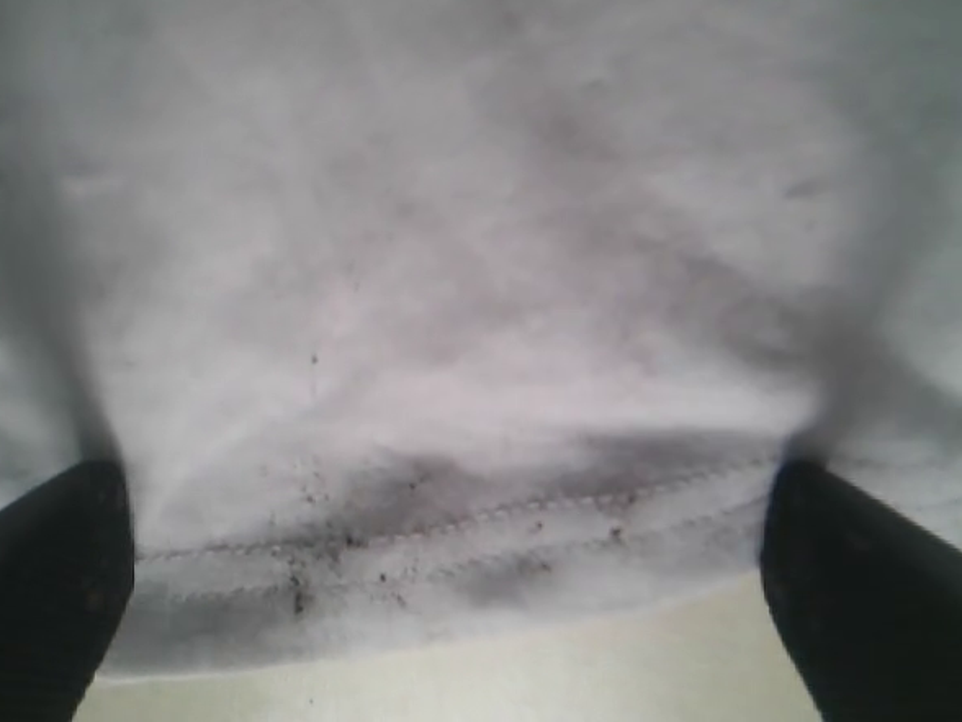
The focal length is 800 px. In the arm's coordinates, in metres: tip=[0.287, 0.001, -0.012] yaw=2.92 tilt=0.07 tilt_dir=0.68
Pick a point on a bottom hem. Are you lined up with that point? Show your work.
Bottom hem: at (450, 534)
Going straight down, the gripper lands at: (443, 512)
Offset right in the image ≈ 0.001 m
Offset up in the image ≈ -0.004 m
Image right, in the arm's axes = (cos(yaw), sin(yaw)) = (cos(2.92), sin(2.92)) = (-0.976, 0.220)
Image up, in the arm's axes = (-sin(yaw), cos(yaw)) = (-0.220, -0.976)
Move = offset right × image right + offset up × image up = 0.001 × (-0.976, 0.220) + (-0.004) × (-0.220, -0.976) = (0.000, 0.004) m
Target = tip + move = (0.287, 0.001) + (0.000, 0.004) = (0.287, 0.005) m
Distance to move = √(0.000² + 0.004²) = 0.004 m
Lined up (within 0.02 m)? 0.004 < 0.02, so yes
